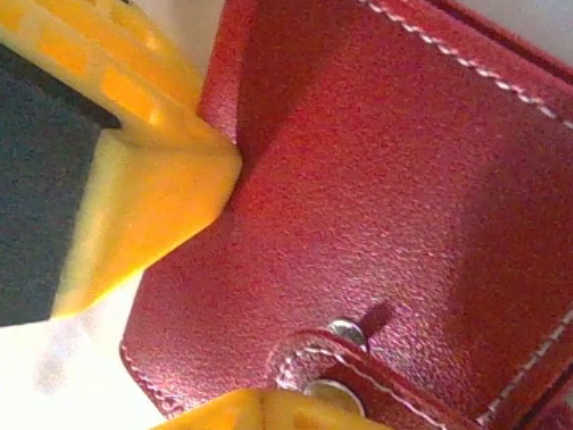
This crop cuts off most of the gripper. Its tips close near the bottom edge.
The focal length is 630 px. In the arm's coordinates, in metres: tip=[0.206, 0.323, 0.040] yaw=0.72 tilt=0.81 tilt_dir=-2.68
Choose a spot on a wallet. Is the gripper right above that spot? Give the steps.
Wallet: at (446, 194)
Spot straight below the gripper: (314, 389)
Offset right in the image ≈ 0.016 m
Offset up in the image ≈ 0.035 m
Image right, in the arm's axes = (cos(yaw), sin(yaw)) = (cos(0.72), sin(0.72)) = (0.752, 0.659)
Image up, in the arm's axes = (-sin(yaw), cos(yaw)) = (-0.659, 0.752)
Move = offset right × image right + offset up × image up = 0.016 × (0.752, 0.659) + 0.035 × (-0.659, 0.752) = (-0.011, 0.037) m
New position = tip + move = (0.206, 0.323) + (-0.011, 0.037) = (0.195, 0.360) m
Distance to move = √((-0.011)² + 0.037²) = 0.039 m
Lined up (within 0.02 m)? 0.039 ≥ 0.02, so no
